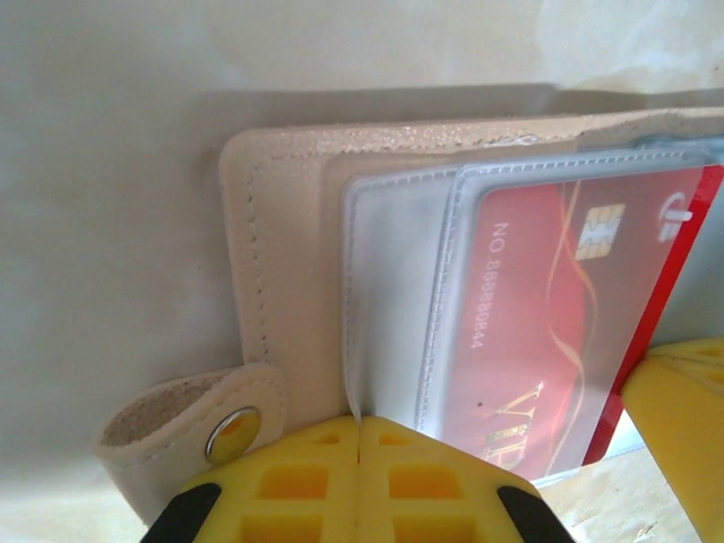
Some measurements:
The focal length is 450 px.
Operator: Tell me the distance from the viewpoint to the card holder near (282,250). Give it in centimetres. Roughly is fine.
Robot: 7 centimetres.
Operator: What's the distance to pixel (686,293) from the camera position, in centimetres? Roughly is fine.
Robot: 11 centimetres.
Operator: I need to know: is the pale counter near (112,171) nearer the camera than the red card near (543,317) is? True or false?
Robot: True.
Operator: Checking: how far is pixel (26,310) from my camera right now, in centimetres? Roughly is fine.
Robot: 6 centimetres.
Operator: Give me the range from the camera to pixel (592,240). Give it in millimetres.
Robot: 86 millimetres.
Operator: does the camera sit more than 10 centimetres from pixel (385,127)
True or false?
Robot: False.
